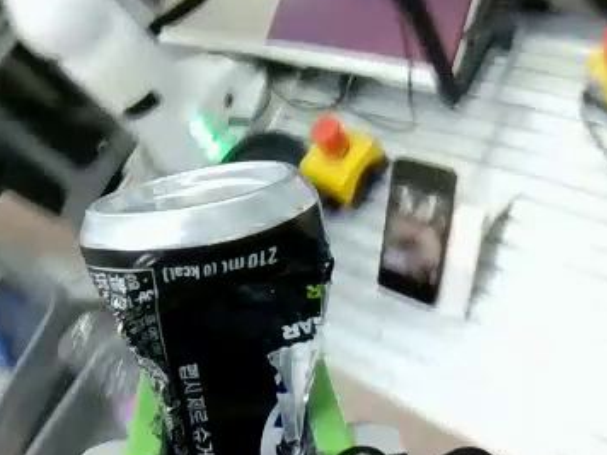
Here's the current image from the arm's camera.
1. What depth does the camera see the dark can located at (217, 367) at, in m? Round it.
0.12 m
2. At what distance from the camera does the spot at (403, 181) appear, in m? Round it.
0.64 m
3. What's the spatial distance between the spot at (377, 218) and the spot at (473, 433), in m? Round it.
0.28 m
4. If I'm looking through this camera, how far away is the spot at (589, 261), in m? Round it.
0.61 m
